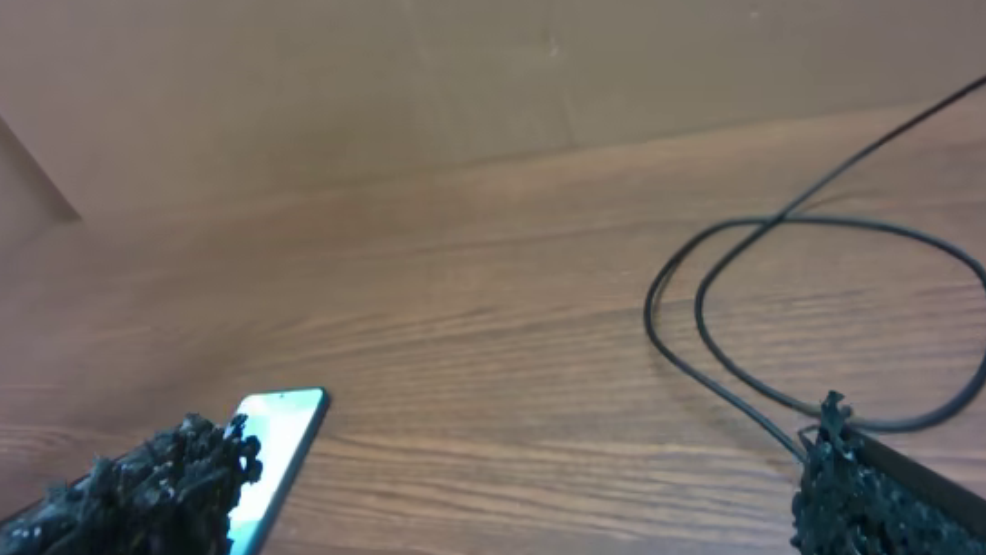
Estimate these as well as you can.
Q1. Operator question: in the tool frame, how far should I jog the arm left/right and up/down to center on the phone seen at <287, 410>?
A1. Left: 17.4 centimeters, then down: 22.0 centimeters.

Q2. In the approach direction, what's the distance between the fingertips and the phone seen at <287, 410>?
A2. 25.9 centimeters.

